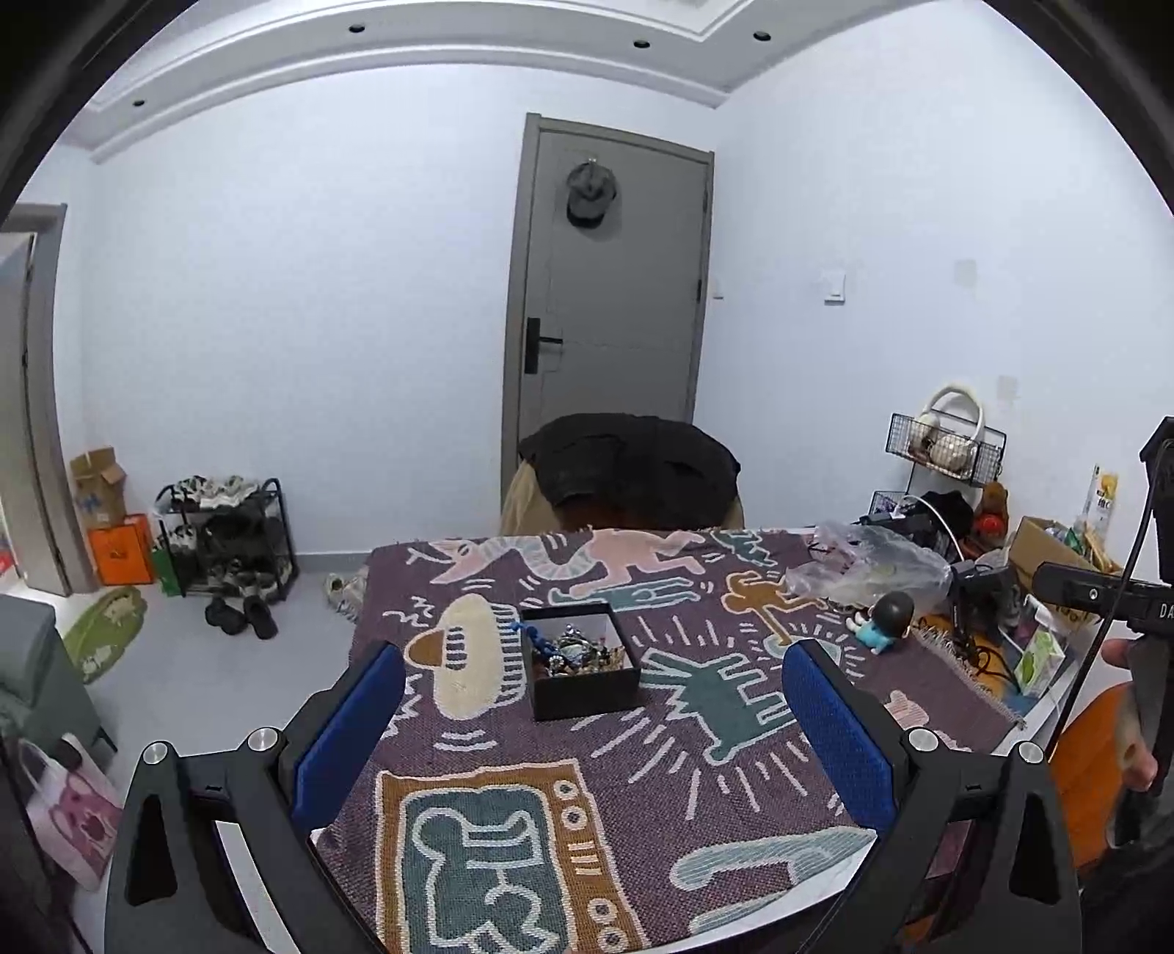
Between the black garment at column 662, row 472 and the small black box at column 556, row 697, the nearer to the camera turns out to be the small black box.
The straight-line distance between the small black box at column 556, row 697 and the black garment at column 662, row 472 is 65.0 centimeters.
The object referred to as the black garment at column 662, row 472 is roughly 48.5 centimeters long.
